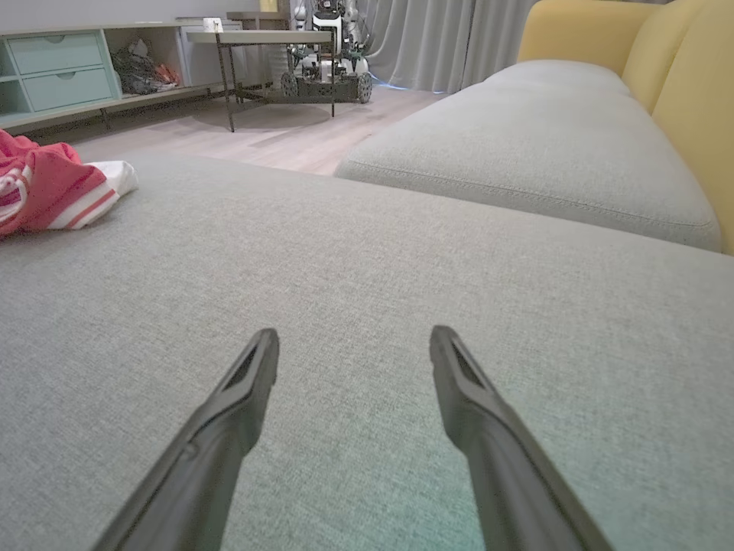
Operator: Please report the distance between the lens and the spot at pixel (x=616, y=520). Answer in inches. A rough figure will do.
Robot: 5 in
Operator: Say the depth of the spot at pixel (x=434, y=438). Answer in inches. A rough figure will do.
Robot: 6 in
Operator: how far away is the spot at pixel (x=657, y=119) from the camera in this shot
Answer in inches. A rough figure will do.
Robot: 43 in
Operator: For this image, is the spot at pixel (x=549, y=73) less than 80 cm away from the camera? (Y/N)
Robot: N
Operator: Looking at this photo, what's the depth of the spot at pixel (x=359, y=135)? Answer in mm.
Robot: 2092 mm
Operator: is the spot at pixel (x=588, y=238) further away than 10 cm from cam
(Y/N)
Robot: Y
